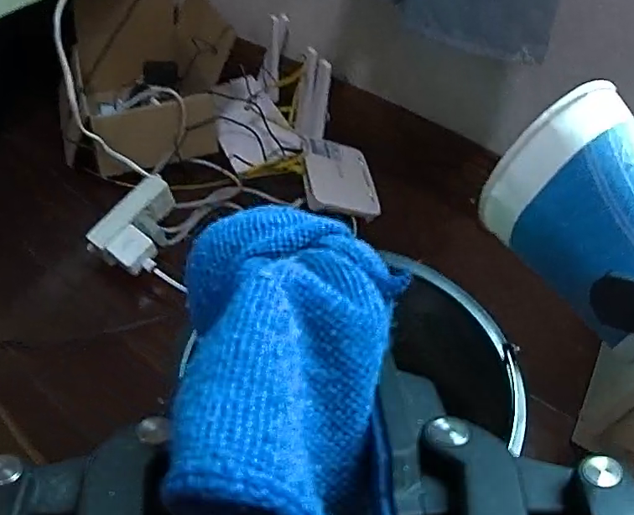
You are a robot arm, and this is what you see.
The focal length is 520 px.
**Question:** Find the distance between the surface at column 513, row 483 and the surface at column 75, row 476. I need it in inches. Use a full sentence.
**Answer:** Measured point to point, the surface at column 513, row 483 and the surface at column 75, row 476 are 2.6 inches apart.

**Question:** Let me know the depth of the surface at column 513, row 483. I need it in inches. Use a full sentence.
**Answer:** The estimated depth of the surface at column 513, row 483 from the camera is 2.6 inches.

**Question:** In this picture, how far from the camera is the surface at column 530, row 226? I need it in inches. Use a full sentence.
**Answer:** Looking through the camera, the surface at column 530, row 226 is about 6.7 inches away.

